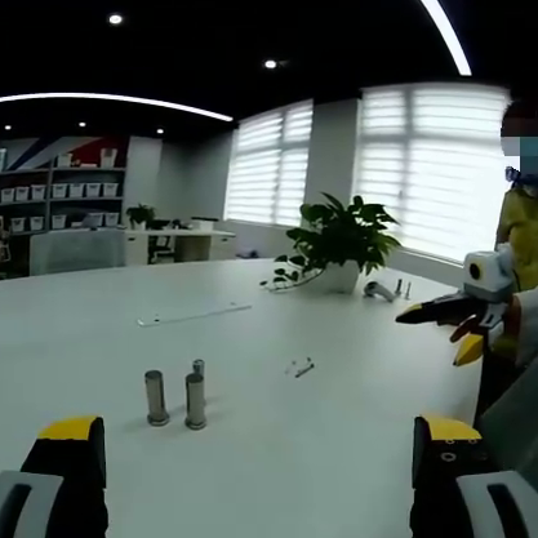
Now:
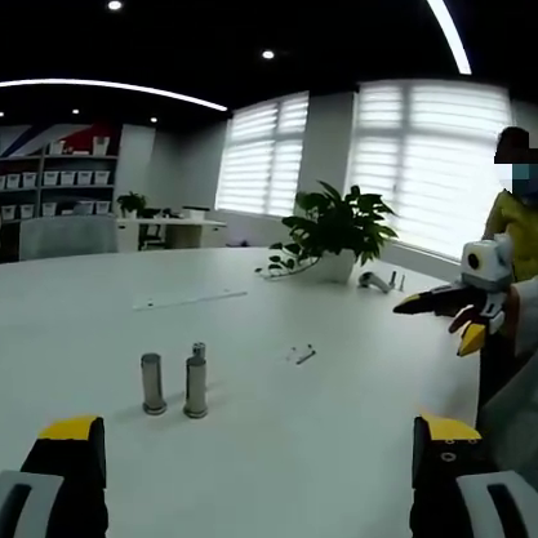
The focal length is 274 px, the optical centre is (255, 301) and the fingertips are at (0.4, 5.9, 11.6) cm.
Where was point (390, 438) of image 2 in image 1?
[391, 448]
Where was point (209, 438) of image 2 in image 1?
[211, 448]
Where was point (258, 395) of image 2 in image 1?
[257, 408]
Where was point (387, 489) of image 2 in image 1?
[388, 498]
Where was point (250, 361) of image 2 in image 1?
[251, 375]
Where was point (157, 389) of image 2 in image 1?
[160, 403]
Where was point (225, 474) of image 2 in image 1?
[222, 480]
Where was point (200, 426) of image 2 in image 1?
[202, 437]
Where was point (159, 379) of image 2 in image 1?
[162, 394]
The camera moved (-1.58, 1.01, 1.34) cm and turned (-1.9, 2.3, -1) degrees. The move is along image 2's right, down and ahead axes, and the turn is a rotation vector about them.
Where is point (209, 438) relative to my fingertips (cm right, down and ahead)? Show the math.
Match in image 1: (211, 448)
Lens distortion: too large to triangulate
Depth by eye ≈ 23.6 cm
Right of the camera ≈ -4.4 cm
Down from the camera ≈ 13.1 cm
From the fingertips = (right, down, depth) − fingertips = (-4.4, 13.1, 23.6) − (0.4, 5.9, 11.6) = (-4.8, 7.2, 12.0) cm
If I closed now, would that point be between the fingertips? no
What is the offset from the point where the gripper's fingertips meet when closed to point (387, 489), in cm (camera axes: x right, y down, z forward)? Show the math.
Match in image 1: (388, 498)
Lens distortion: too large to triangulate
Depth by eye ≈ 18.3 cm
Right of the camera ≈ 12.0 cm
Down from the camera ≈ 17.1 cm
From the fingertips = (right, down, depth) − fingertips = (12.0, 17.1, 18.3) − (0.4, 5.9, 11.6) = (11.6, 11.2, 6.7) cm
If I closed now, would that point be between the fingertips? no
